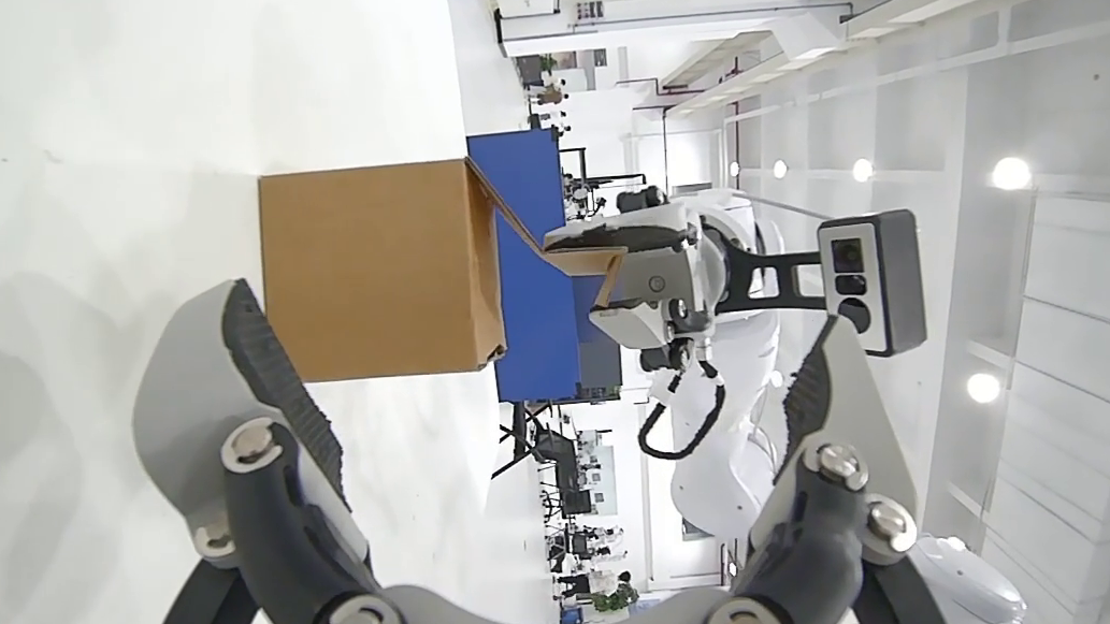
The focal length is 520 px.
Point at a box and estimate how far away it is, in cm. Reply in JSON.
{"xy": [379, 264], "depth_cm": 19.3}
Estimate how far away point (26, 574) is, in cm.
9.5
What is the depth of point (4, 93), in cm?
9.9
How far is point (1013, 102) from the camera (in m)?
4.32
